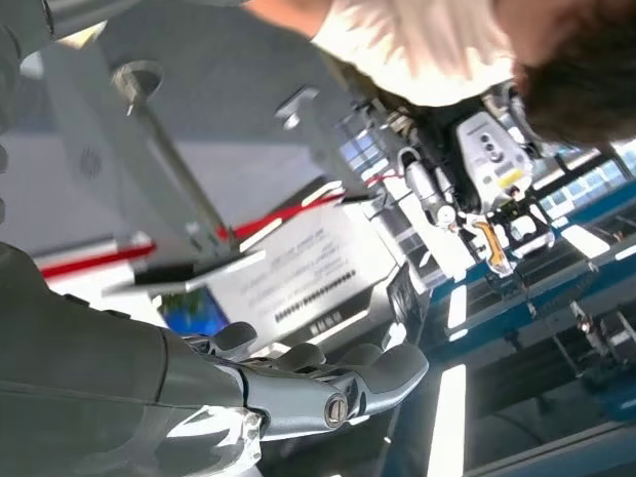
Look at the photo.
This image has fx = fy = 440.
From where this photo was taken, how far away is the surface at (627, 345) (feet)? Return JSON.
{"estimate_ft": 6.2}
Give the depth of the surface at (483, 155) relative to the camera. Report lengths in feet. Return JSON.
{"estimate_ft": 6.5}
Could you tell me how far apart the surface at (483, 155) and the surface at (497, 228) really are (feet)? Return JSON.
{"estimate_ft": 1.2}
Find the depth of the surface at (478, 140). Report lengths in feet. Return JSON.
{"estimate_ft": 6.5}
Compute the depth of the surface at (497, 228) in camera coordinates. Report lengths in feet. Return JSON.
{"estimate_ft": 6.9}
